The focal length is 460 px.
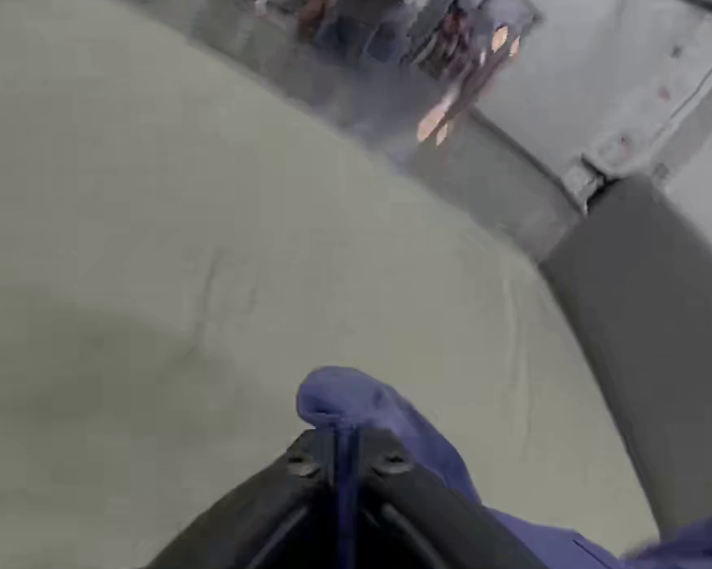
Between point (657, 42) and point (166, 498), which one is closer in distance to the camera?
point (166, 498)

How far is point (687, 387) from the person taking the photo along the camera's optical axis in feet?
3.211

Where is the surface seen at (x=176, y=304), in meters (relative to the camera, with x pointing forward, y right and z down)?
(0.554, -0.225, 0.028)

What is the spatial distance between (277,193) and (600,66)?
7991mm

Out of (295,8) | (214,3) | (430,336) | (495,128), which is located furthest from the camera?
(495,128)

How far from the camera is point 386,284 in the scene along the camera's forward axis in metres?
0.902

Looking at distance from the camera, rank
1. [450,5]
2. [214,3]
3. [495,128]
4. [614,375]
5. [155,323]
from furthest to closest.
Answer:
1. [495,128]
2. [450,5]
3. [214,3]
4. [614,375]
5. [155,323]

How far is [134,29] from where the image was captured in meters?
0.953

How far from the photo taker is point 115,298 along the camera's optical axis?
1.633 feet

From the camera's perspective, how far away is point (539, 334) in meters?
1.210

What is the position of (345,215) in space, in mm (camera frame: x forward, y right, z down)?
(979, -22, -146)

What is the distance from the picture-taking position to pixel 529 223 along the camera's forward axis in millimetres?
4735

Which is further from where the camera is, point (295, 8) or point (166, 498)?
point (295, 8)

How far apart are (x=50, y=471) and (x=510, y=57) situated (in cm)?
780.4

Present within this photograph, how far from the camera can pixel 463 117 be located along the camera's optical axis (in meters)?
6.709

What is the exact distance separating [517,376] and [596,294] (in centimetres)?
58.3

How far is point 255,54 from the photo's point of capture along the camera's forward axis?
3.055 meters

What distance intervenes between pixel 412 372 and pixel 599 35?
26.162 feet

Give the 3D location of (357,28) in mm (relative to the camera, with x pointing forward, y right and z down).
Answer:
(4030, 30, -2475)

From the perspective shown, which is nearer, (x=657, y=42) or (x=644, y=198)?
(x=644, y=198)

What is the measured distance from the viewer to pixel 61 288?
0.454 meters

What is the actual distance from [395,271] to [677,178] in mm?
8030

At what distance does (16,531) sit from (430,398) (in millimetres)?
610
